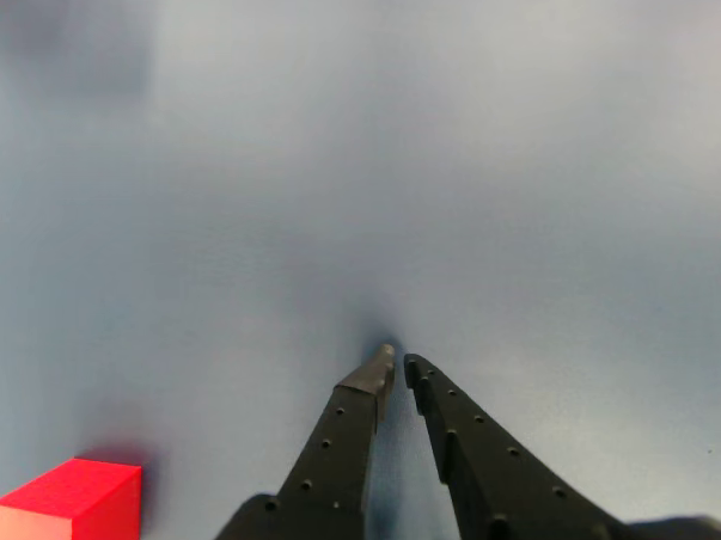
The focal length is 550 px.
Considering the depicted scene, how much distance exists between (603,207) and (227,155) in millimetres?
120

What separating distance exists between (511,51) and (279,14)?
0.08 m

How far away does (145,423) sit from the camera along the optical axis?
0.482ft

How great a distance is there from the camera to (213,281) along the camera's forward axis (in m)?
0.15

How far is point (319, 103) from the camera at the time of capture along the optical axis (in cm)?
15.7

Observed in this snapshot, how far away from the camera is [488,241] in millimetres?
160

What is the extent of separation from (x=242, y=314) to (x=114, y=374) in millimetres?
44

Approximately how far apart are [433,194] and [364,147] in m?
0.03

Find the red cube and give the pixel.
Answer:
(66, 508)

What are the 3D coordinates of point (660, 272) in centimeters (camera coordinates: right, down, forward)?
(10.4, 0.2, 16.6)

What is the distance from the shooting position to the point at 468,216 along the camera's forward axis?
0.16m

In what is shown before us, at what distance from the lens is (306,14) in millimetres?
158

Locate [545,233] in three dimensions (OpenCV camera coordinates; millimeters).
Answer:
(58, -11, 162)

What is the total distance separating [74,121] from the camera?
14.9 centimetres

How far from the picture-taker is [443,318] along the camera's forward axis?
157 mm
